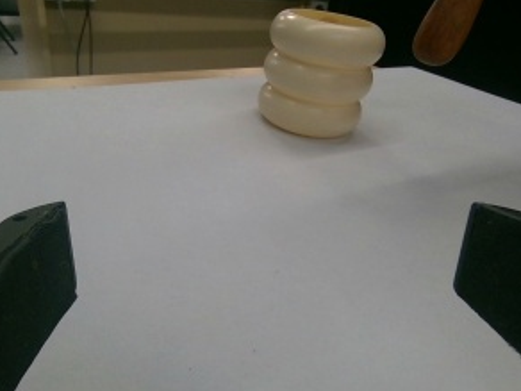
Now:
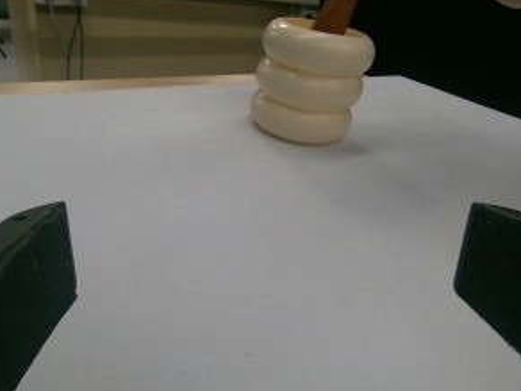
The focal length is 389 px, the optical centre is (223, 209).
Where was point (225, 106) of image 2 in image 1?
[233, 99]
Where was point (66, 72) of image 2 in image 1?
[76, 67]
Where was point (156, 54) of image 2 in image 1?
[164, 48]
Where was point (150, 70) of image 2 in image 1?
[159, 64]
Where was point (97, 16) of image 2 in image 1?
[105, 11]
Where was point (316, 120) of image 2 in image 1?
[325, 113]
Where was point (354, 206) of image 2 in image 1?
[363, 200]
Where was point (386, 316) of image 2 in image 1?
[395, 313]
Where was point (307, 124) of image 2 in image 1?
[316, 117]
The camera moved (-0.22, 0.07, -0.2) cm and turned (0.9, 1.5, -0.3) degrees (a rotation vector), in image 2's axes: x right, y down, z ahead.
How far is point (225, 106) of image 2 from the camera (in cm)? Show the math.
In image 1: (233, 99)
Lens distortion: small
Without the rotation = (233, 99) rotated by (-0.9, -1.5, 0.3) degrees = (223, 106)
Disparity in x = 223 - 225 = -2 px, too small to triangulate
Depth by eye ~ 43.7 cm
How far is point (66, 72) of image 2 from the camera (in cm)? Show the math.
In image 1: (76, 67)
Lens distortion: small
Without the rotation = (76, 67) rotated by (-0.9, -1.5, 0.3) degrees = (66, 72)
Disparity in x = 66 - 66 = 0 px, too small to triangulate
Depth by eye ~ 147.4 cm
